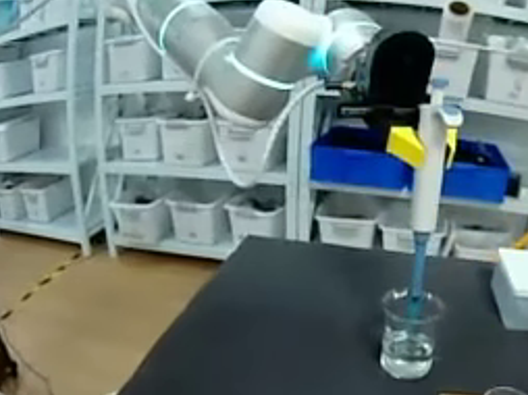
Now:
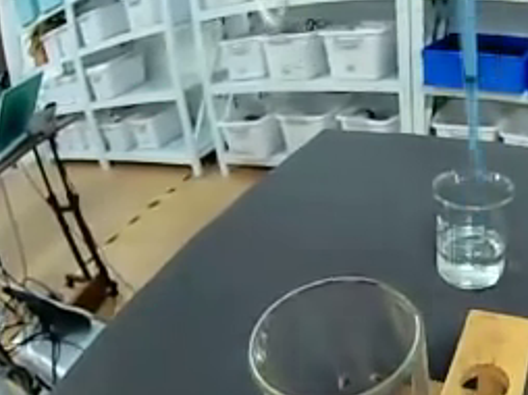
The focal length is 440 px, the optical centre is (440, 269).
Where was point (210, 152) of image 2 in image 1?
[100, 232]
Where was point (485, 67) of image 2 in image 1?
[367, 165]
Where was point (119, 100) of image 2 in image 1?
[14, 166]
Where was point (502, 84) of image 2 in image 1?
[383, 181]
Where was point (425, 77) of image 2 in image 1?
[311, 172]
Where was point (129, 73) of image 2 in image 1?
[25, 138]
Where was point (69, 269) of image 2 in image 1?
out of view
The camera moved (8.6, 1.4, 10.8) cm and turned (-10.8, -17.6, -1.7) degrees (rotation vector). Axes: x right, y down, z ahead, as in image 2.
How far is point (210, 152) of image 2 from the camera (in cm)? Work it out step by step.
In image 1: (100, 232)
Lens distortion: too large to triangulate
Depth by eye ≈ 246.3 cm
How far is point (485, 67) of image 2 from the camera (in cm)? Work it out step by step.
In image 1: (367, 165)
Lens distortion: too large to triangulate
Depth by eye ≈ 156.0 cm
